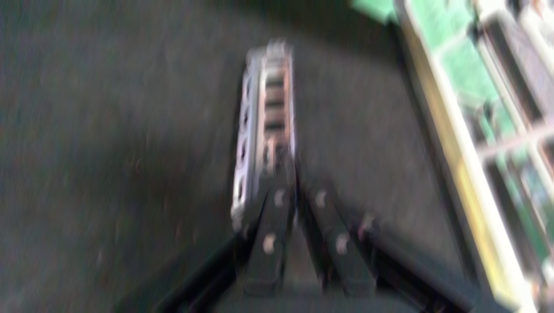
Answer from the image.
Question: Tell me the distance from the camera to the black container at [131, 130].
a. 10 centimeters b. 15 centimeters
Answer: b

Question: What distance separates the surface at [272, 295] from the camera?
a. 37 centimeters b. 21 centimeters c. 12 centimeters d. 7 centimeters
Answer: d

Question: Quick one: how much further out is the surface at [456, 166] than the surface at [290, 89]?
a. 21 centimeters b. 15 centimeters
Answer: b

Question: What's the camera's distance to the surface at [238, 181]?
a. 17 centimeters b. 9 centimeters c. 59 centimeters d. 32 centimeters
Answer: a

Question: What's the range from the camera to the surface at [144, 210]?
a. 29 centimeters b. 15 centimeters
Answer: b

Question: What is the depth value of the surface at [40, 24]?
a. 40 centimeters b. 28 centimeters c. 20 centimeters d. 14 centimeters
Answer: d

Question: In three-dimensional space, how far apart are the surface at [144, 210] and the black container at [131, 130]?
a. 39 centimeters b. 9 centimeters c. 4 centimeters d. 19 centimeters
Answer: c

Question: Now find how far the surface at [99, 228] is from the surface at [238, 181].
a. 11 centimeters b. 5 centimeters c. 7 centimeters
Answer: c

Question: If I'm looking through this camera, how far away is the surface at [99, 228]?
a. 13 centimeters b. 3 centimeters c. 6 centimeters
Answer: a

